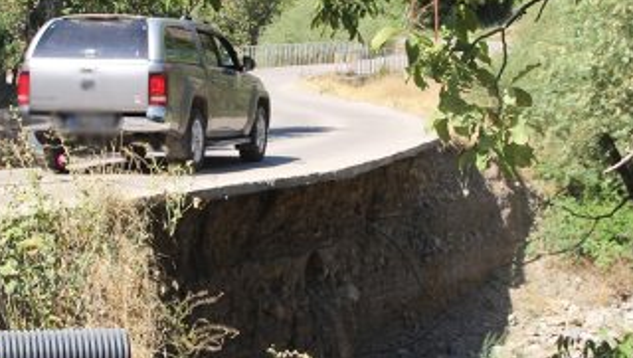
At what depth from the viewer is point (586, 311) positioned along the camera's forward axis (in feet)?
71.0

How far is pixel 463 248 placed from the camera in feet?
71.6

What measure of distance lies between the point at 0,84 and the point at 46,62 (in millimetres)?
5737

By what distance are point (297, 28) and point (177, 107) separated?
3548cm

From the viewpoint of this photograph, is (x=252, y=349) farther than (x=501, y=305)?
No

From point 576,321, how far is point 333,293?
5298 mm

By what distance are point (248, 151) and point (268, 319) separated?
350cm

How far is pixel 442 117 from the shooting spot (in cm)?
469

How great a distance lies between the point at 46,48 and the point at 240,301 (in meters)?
3.32

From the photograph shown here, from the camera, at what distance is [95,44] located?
15.2 meters

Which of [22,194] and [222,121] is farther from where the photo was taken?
[222,121]

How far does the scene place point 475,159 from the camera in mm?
4765

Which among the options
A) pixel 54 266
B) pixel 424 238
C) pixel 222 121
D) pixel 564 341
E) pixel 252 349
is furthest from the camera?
pixel 424 238

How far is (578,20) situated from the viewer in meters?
22.4

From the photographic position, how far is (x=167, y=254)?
1092 centimetres

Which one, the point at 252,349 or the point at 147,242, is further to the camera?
the point at 252,349

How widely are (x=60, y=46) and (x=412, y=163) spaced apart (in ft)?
21.3

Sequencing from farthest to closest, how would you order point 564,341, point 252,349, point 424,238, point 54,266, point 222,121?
point 424,238 → point 222,121 → point 252,349 → point 54,266 → point 564,341

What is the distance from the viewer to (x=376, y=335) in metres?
18.6

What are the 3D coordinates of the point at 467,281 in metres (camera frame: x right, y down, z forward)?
(2.15, 1.46, 22.10)

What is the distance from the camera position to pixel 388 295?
19207 mm

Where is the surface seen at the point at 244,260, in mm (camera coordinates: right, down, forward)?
(-653, 733, 14002)

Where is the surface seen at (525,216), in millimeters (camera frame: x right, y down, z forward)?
(3304, 595, 24598)
